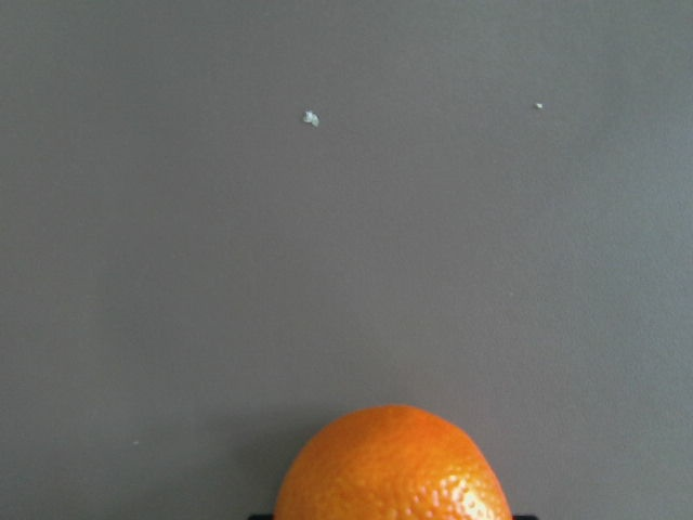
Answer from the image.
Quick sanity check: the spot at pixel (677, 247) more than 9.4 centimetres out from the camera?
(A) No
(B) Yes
(B) Yes
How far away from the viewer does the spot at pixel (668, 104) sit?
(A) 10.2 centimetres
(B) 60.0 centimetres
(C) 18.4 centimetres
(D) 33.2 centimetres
(C) 18.4 centimetres
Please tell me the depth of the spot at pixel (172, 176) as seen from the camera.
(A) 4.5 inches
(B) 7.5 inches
(B) 7.5 inches
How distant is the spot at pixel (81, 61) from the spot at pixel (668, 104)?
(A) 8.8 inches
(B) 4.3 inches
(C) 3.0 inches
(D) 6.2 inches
(A) 8.8 inches
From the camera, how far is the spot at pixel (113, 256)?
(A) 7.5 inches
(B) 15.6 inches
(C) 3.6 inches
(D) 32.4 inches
(A) 7.5 inches
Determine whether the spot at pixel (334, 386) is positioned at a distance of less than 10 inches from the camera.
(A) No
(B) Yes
(B) Yes
